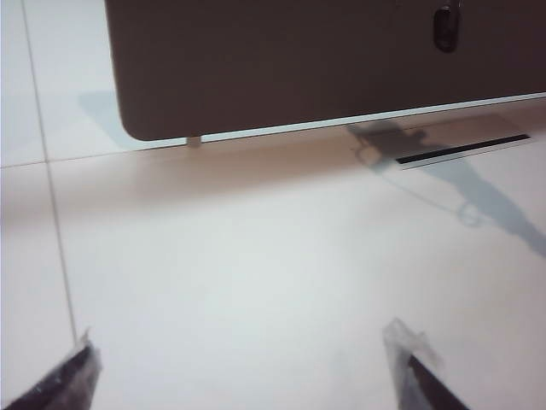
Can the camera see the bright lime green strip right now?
No.
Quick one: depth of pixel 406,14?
24.4 inches.
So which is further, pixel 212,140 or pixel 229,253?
Pixel 212,140.
